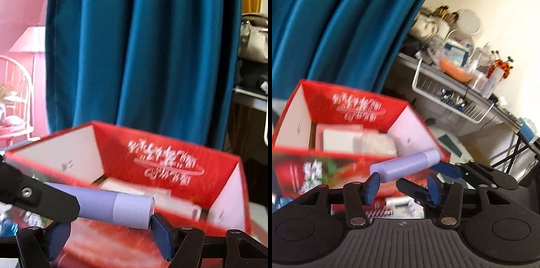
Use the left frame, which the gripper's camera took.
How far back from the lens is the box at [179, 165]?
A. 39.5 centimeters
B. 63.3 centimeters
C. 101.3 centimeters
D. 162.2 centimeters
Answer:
A
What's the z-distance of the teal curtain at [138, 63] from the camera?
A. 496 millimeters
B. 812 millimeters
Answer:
A
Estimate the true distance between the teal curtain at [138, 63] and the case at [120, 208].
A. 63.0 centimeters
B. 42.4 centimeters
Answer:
B
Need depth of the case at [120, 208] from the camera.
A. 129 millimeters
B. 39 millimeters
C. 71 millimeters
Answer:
A
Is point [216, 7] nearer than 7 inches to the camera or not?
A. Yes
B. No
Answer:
B
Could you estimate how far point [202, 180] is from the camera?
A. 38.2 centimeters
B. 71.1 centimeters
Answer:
A
